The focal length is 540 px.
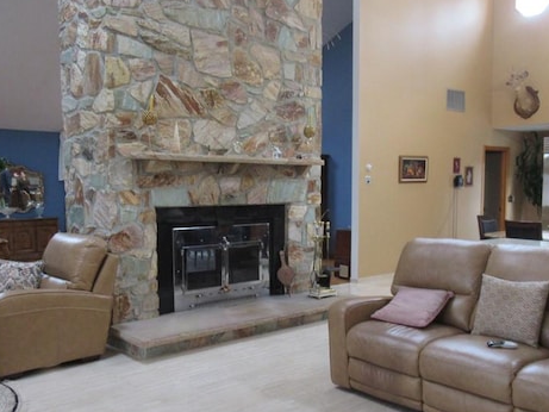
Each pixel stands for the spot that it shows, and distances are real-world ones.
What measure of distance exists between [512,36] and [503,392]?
775 cm

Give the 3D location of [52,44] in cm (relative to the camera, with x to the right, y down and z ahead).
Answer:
(-306, -223, 772)

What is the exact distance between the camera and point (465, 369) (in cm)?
276

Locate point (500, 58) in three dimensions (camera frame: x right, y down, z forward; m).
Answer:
(3.77, -2.44, 8.97)

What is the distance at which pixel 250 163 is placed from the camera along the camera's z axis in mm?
5528

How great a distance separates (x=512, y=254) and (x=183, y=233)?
302cm

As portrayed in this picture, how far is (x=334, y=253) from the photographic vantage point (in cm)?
893

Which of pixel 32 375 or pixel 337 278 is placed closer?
pixel 32 375

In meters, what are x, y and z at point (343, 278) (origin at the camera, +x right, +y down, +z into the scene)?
(0.96, 1.00, 7.44)

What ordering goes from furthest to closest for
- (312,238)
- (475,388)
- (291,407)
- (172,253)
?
(312,238) > (172,253) > (291,407) > (475,388)

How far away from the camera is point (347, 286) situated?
6.85 metres

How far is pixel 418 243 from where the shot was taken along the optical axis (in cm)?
380

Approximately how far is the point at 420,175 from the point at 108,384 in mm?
5561

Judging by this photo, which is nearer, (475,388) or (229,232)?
(475,388)

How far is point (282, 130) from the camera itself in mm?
5895

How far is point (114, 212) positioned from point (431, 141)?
5.10 meters

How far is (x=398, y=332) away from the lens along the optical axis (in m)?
3.25

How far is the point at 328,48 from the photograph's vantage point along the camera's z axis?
9.18 m

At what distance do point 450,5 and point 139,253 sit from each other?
6.24 metres

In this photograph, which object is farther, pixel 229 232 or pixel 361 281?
pixel 361 281

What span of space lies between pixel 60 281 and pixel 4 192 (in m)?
6.09

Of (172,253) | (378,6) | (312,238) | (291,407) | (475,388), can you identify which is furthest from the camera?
(378,6)

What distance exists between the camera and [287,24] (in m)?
5.94
